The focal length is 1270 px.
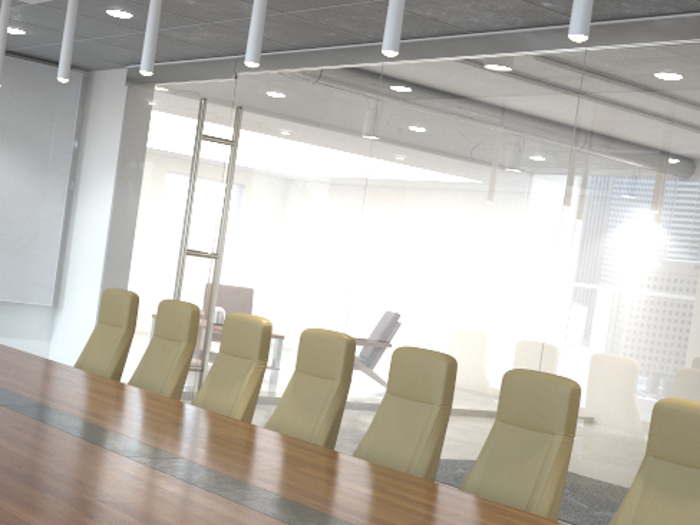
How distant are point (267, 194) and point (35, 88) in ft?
12.1

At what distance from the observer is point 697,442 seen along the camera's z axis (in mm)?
5131

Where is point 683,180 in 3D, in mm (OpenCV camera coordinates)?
(1926, -474, 7443)

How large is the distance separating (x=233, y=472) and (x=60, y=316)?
29.4ft

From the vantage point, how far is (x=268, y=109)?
10808mm

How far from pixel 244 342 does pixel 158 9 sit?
6.64 feet

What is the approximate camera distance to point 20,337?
13365mm

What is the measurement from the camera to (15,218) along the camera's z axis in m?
13.0

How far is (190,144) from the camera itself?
38.5 feet

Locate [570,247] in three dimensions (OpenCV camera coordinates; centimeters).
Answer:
(138, -9, 805)

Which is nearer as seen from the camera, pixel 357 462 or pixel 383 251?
pixel 357 462

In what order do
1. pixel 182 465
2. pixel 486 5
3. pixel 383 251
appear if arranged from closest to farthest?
pixel 182 465 → pixel 486 5 → pixel 383 251

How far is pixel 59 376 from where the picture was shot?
24.3ft

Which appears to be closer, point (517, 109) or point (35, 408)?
point (35, 408)

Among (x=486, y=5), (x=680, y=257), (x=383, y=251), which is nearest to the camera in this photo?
(x=680, y=257)

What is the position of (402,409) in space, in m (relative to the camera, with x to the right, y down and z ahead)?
(0.26, 0.74, 6.40)

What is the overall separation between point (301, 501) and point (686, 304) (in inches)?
140

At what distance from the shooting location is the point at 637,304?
7.58 m

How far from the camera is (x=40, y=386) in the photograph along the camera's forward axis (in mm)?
6797

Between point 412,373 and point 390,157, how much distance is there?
11.1 ft

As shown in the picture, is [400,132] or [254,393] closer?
[254,393]

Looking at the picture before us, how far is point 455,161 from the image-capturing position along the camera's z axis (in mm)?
8950

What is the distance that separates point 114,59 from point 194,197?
1.88m
